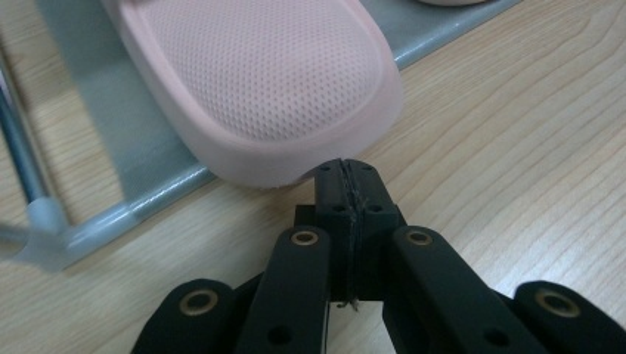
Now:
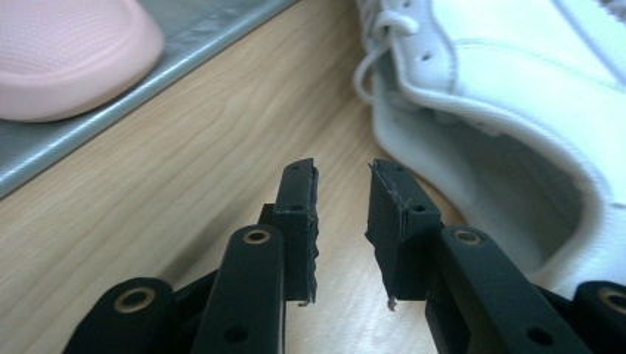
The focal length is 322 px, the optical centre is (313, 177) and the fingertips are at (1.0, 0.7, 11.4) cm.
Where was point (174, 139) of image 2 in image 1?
[543, 42]
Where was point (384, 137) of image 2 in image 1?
out of view
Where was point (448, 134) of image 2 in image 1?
out of view
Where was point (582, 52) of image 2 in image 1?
out of view
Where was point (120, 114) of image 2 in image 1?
[494, 13]
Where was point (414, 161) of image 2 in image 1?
out of view
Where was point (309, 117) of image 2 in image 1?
out of view
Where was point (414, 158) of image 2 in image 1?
out of view
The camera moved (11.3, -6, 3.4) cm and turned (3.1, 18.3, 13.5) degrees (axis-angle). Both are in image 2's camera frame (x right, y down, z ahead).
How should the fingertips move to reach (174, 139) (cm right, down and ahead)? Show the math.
Match in image 1: (543, 42)
Lens distortion: small
Without the rotation = (543, 42) rotated by (-3.1, -18.3, -13.5) degrees = (382, 47)
Disparity in x = 382 - 174 = 208 px
Pixels from centre = 382 - 313 = 69 px
Depth = (focal length * move right - pixels from centre * move ahead) / disparity = (322 * 11.3 - 69 * 3.4) / 208 = (3638.6 - 234.6) / 208 = 3404 / 208 = 16.4 cm
Right of the camera = (x - centre x) * depth / focal length = (174 - 313) * 16.4 / 322 = -7.1 cm
Down from the camera = (y - centre y) * depth / focal length = (139 - 177) * 16.4 / 322 = -1.9 cm
Offset = (right, down, depth) - fingertips = (-7.1, -1.9, 16.4) - (1.0, 0.7, 11.4) = (-8.1, -2.6, 5.0) cm
Is that point where the fingertips would close? no
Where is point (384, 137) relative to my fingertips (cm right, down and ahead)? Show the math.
Match in image 1: out of view, so can't triangulate
Estimated depth ~ 16.5 cm
Right of the camera = (x - centre x) * depth / focal length = (384 - 313) * 16.5 / 322 = 3.6 cm
Down from the camera = (y - centre y) * depth / focal length = (137 - 177) * 16.5 / 322 = -2.0 cm
Offset = (right, down, depth) - fingertips = (3.6, -2.0, 16.5) - (1.0, 0.7, 11.4) = (2.6, -2.7, 5.1) cm
Is that point where the fingertips would close? no
